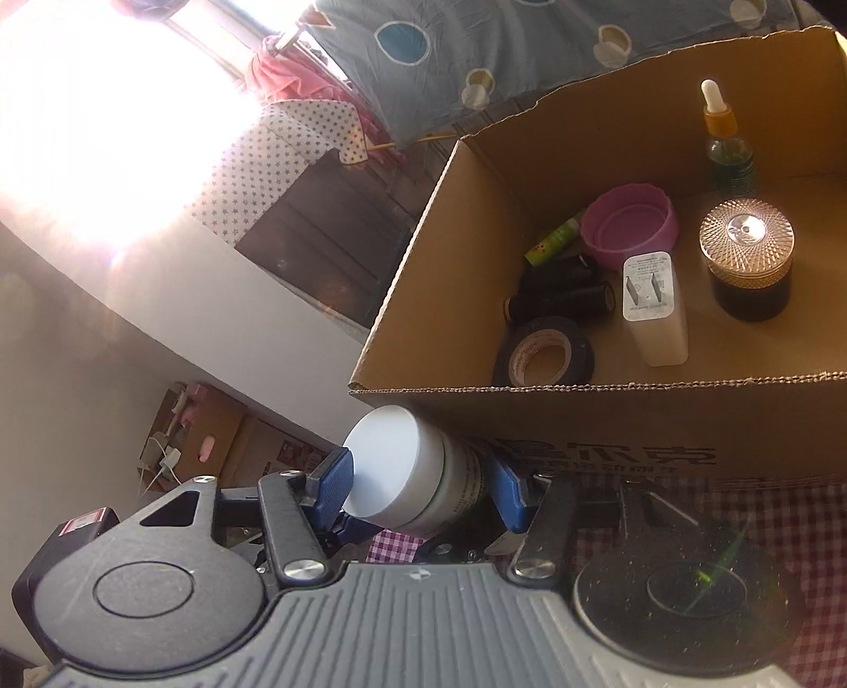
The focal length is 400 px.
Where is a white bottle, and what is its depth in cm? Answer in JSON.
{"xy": [417, 470], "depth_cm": 12.1}
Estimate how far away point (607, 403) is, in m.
0.097
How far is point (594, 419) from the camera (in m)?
0.106
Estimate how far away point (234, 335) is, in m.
0.787
